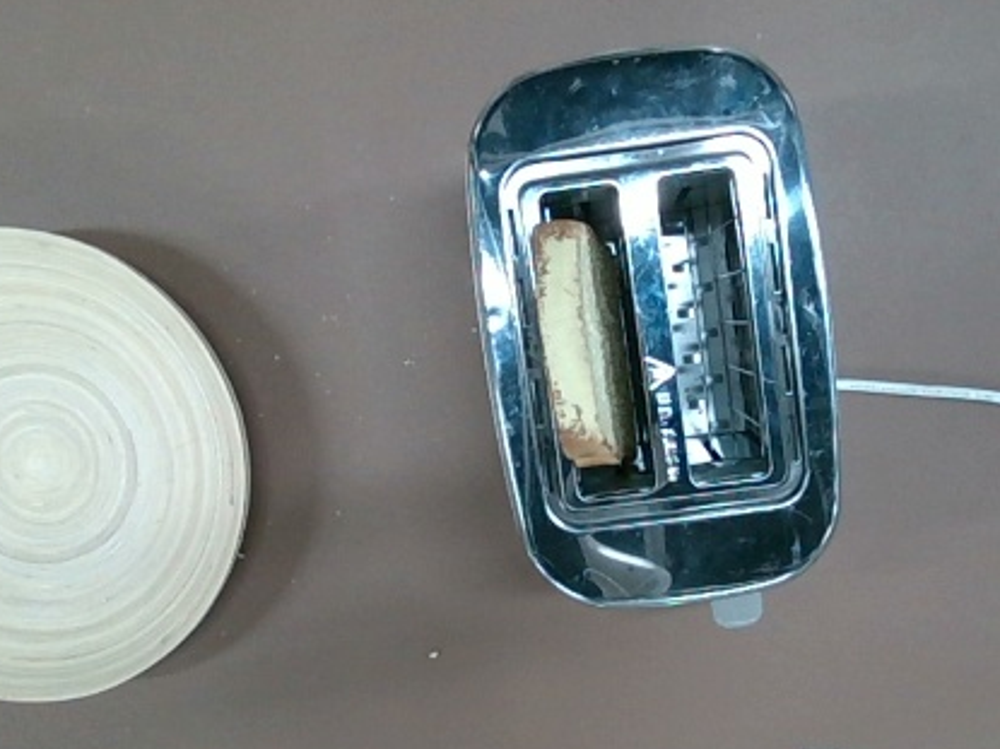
Before I go further, how long is the toaster, in centimetres? Answer: 24.7
With the gripper opened to 40 cm, will the toaster fit between the fingers? Answer yes or no. Answer: Yes.
The toast at (586,343) to the toaster at (642,90), how far, in centimetres? Answer: 11.5
